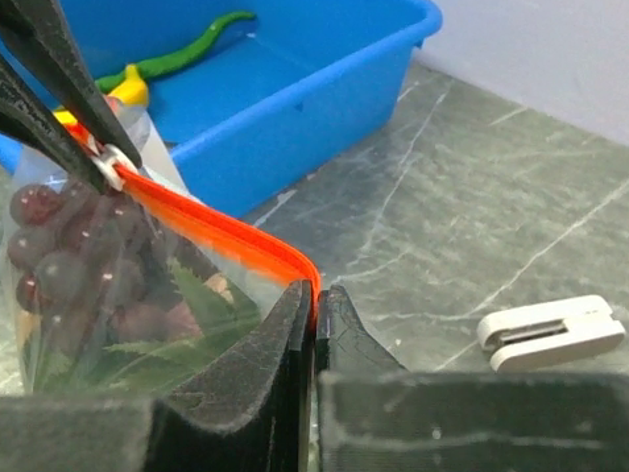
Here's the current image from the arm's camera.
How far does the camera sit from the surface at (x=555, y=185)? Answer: 552 mm.
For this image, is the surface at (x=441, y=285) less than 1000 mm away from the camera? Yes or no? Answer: Yes.
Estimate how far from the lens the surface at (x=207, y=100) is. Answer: 626 mm.
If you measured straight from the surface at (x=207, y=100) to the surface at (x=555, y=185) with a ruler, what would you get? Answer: 374 mm.
